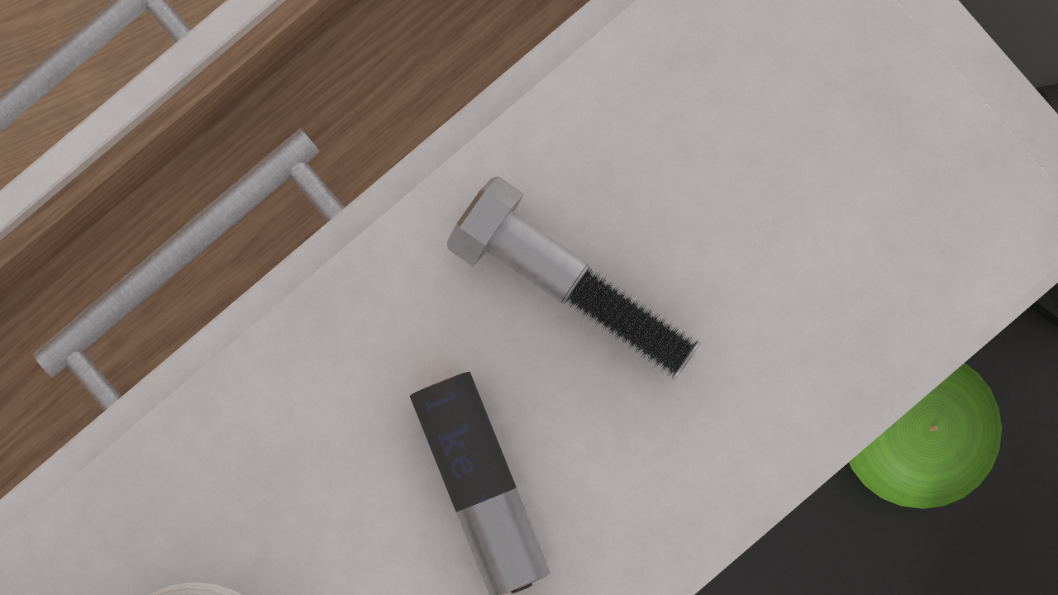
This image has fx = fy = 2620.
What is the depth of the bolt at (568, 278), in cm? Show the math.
Real span: about 8.6 cm
Edge pixels: (467, 208), (687, 361)
Apparent span = sqrt((687 - 467)^2 + (361 - 208)^2) = 268 px
Depth = focal length * real span / apparent span = 2620 * 8.6 / 268 = 84.1 cm
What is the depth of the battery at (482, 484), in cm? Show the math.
Real span: about 2.0 cm
Edge pixels: (451, 497), (510, 474)
Apparent span = sqrt((510 - 451)^2 + (497 - 474)^2) = 63 px
Depth = focal length * real span / apparent span = 2620 * 2.0 / 63 = 83.2 cm
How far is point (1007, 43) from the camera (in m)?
1.332
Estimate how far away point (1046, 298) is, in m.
1.290
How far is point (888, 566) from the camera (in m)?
1.316
